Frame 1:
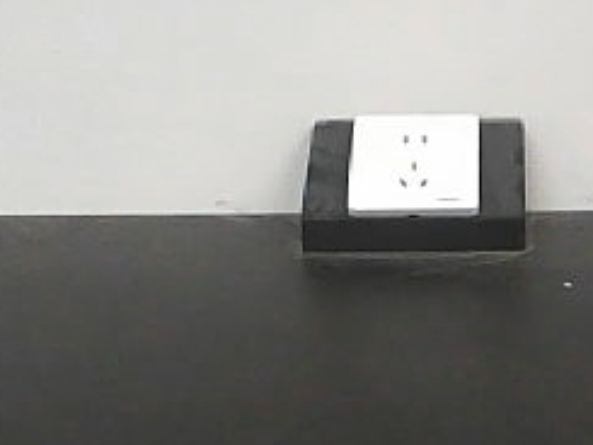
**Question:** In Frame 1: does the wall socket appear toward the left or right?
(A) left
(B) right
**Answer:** (B) right

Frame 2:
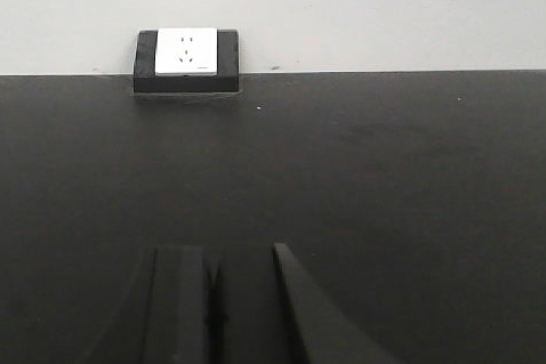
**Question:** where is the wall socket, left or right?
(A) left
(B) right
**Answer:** (A) left

